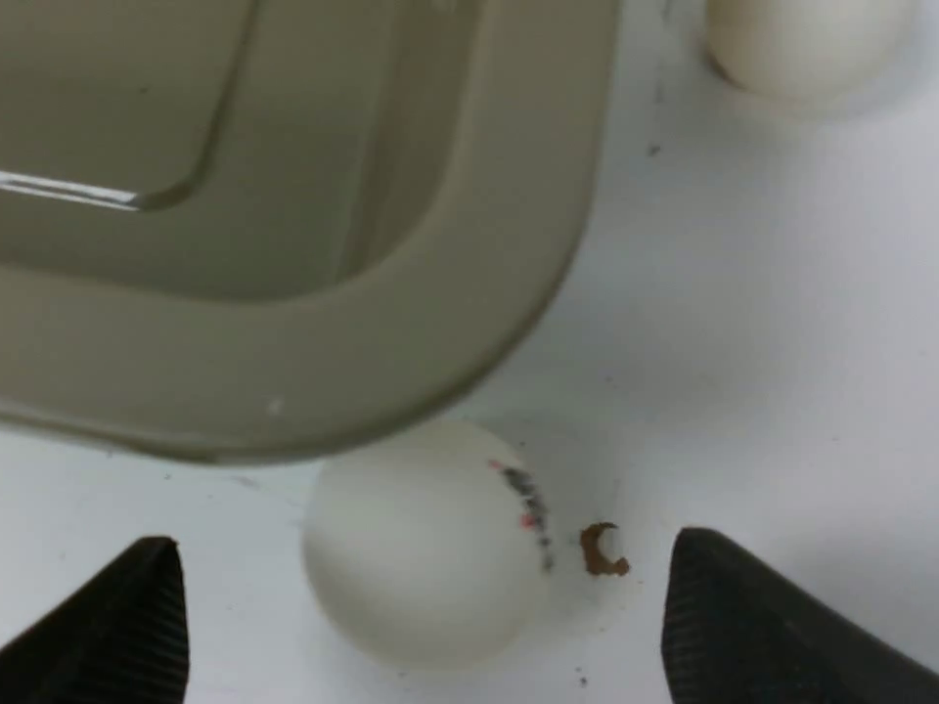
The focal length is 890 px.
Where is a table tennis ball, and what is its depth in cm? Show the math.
Location: (428, 549)
Opposite edges: (314, 593), (544, 509)
Span in pixels = sqrt((544 - 314)**2 + (593 - 509)**2) = 245 px
Physical span ~ 4.5 cm
Depth = focal length * physical span / span in pixels = 890 * 4.5 / 245 = 16.3 cm
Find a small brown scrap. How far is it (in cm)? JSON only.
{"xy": [602, 565], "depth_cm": 16.5}
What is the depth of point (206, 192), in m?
0.189
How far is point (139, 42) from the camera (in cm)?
19.8
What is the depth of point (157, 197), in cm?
18.5
